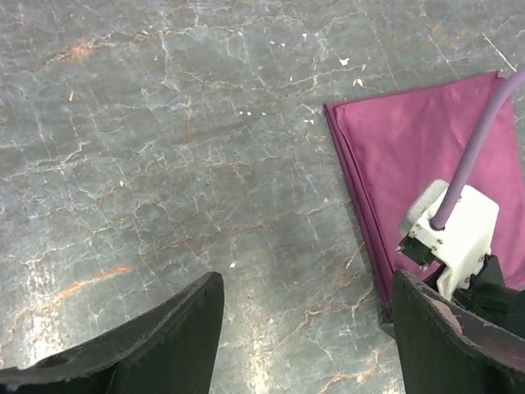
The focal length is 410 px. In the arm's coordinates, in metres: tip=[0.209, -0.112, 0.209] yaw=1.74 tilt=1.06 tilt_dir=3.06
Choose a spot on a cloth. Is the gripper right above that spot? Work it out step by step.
Cloth: pixel (403, 130)
Spot straight below the gripper: (204, 282)
Offset right in the picture ≈ 0.200 m
Offset up in the picture ≈ 0.157 m
Picture right, in the arm's axes = (cos(yaw), sin(yaw)) = (cos(1.74), sin(1.74)) = (-0.168, 0.986)
Picture up, in the arm's axes = (-sin(yaw), cos(yaw)) = (-0.986, -0.168)
Move = offset right × picture right + offset up × picture up = 0.200 × (-0.168, 0.986) + 0.157 × (-0.986, -0.168) = (-0.188, 0.171) m
New position = tip + move = (0.209, -0.112) + (-0.188, 0.171) = (0.021, 0.059) m
Length of the move = √((-0.188)² + 0.171²) = 0.254 m
Lined up (within 0.02 m)? 0.254 ≥ 0.02, so no
